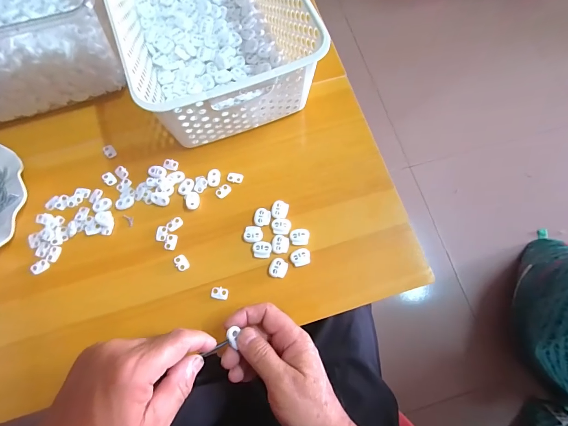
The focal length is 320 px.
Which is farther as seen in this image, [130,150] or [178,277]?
[130,150]

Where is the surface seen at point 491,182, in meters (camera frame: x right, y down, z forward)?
(0.609, -0.089, 0.953)

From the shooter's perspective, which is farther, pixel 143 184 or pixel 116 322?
pixel 143 184

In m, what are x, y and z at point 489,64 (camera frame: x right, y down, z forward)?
(0.764, -0.554, 1.201)

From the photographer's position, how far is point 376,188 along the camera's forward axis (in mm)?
401

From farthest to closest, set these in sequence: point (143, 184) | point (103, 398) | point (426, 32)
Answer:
point (426, 32), point (143, 184), point (103, 398)

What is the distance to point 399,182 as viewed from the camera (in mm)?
976

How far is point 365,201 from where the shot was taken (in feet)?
1.302

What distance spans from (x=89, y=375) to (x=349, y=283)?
26.1cm

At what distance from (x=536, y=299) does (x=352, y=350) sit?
1.797 feet

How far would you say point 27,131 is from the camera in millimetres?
427

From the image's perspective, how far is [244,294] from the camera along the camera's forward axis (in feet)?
1.206

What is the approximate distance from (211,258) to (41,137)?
0.290 m

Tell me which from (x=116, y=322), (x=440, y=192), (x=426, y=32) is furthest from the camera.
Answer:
(x=426, y=32)

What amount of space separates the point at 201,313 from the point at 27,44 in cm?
34.3

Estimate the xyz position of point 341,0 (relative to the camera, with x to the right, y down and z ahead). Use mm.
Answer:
(235, -867, 1310)

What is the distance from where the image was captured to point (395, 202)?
1.293 ft

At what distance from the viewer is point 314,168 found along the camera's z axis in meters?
0.412

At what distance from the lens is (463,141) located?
104.0cm

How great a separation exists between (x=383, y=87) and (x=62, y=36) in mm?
1178

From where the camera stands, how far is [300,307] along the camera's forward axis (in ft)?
1.199

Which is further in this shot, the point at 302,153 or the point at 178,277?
the point at 302,153

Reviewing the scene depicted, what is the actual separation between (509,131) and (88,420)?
121.1cm
